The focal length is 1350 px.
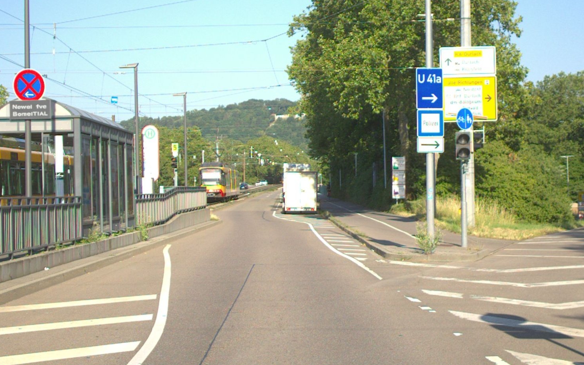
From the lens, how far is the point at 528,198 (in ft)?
241

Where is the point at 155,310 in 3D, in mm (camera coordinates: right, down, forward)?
(-1879, 1758, 18668)

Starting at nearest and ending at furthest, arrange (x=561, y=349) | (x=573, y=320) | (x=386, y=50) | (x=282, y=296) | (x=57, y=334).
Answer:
(x=561, y=349), (x=57, y=334), (x=573, y=320), (x=282, y=296), (x=386, y=50)

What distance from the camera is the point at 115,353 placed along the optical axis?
44.8ft

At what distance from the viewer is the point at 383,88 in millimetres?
59479

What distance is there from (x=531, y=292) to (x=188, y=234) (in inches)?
962

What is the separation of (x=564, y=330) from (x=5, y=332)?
6.55 m

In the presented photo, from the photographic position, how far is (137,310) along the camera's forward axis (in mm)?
18598

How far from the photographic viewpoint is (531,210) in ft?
239

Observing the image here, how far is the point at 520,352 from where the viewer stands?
13673 millimetres

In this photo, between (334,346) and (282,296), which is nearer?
(334,346)

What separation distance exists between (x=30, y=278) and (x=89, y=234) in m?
6.18

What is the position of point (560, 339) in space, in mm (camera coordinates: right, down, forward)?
(2982, 1731, 14940)

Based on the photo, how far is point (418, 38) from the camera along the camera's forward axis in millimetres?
60033

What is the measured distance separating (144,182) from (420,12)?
87.5 ft

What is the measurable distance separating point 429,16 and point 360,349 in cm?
4690

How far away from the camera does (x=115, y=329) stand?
15954mm

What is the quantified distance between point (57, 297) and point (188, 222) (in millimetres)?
25589

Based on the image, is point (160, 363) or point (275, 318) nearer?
point (160, 363)

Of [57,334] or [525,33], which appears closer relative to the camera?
[57,334]

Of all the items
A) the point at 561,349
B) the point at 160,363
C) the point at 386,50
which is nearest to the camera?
the point at 160,363

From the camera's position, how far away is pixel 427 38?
199ft

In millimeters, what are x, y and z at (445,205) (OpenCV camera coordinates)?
(7213, 1062, 63306)
